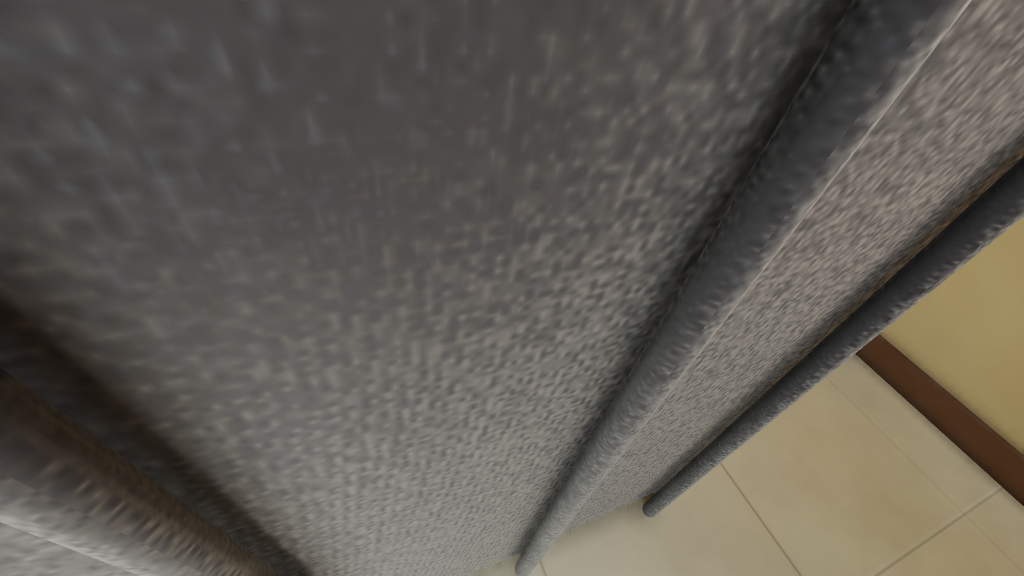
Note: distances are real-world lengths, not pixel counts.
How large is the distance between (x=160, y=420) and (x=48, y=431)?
0.056 meters

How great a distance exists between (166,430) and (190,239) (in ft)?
0.363

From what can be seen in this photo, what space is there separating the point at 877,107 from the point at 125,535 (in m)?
0.324

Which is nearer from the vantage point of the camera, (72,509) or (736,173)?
(72,509)

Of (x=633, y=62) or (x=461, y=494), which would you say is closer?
(x=633, y=62)

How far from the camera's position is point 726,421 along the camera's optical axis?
25.62 inches

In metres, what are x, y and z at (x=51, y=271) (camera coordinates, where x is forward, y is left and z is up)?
(0.120, 0.133, 0.005)

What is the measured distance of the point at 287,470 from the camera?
24.9cm

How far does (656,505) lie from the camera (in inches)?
32.58

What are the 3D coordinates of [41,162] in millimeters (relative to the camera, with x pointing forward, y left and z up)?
(101, 115, 31)

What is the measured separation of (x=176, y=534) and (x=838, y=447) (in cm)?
136.8

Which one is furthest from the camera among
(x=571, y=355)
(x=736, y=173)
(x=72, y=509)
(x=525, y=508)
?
(x=525, y=508)

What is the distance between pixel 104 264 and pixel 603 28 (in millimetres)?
168

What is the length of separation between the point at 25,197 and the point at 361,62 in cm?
9.1

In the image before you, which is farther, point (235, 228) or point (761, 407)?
point (761, 407)

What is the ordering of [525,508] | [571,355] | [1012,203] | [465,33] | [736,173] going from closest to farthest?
[465,33] < [736,173] < [571,355] < [1012,203] < [525,508]

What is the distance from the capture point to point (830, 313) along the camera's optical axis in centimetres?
44.8

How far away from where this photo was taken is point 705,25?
0.144 metres

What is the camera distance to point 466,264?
0.599 ft

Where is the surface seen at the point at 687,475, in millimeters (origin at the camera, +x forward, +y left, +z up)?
(721, -303, -324)

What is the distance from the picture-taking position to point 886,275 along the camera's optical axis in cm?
42.8

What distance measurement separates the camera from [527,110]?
14.1cm

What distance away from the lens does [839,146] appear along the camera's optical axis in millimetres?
159
